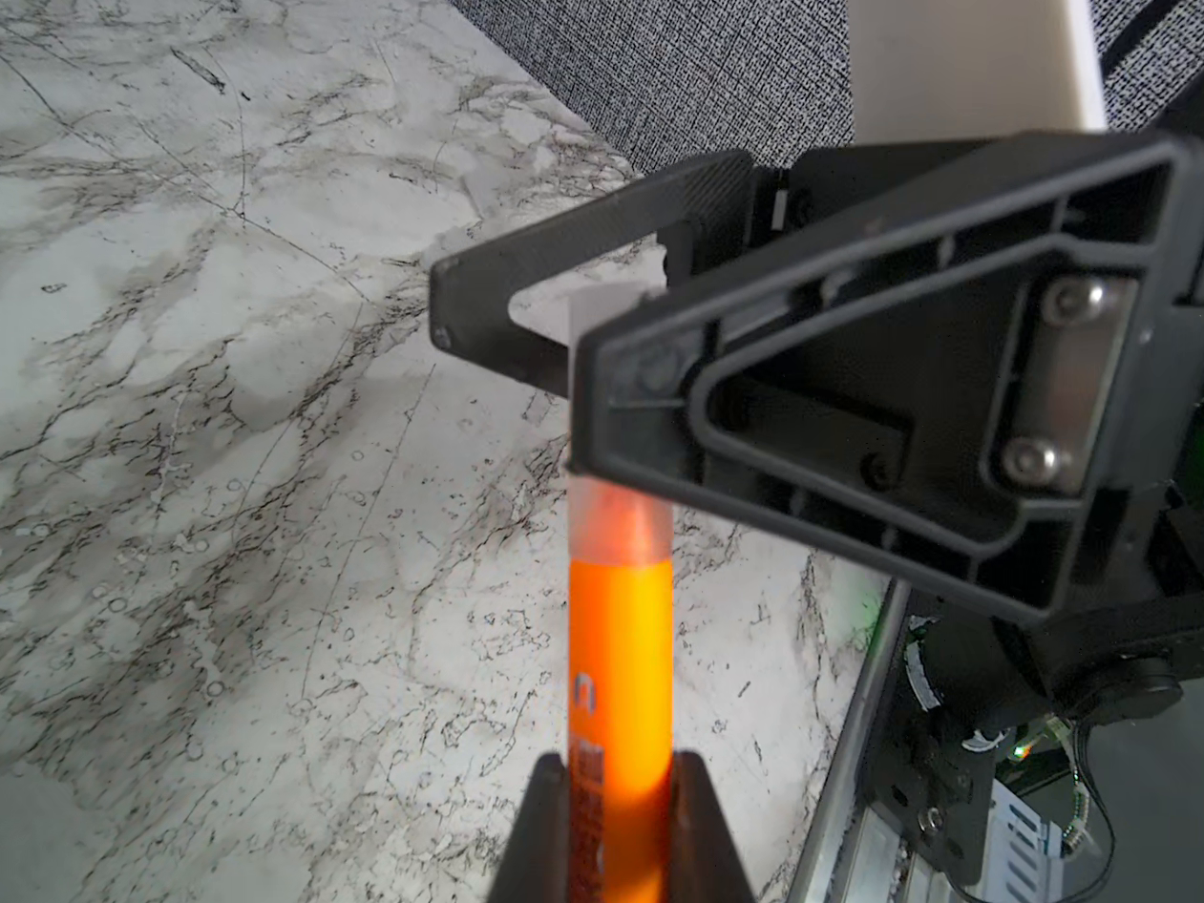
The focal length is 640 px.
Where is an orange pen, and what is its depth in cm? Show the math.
Location: (622, 661)
Opposite edges: (568, 729), (672, 729)
Apparent span = 672 − 568 = 104 px
Physical span ≈ 1.4 cm
Distance from the camera = focal length × physical span / apparent span = 640 × 1.4 / 104 = 8.6 cm
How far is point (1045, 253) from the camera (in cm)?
8.2
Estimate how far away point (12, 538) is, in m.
0.234
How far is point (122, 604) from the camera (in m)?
0.237
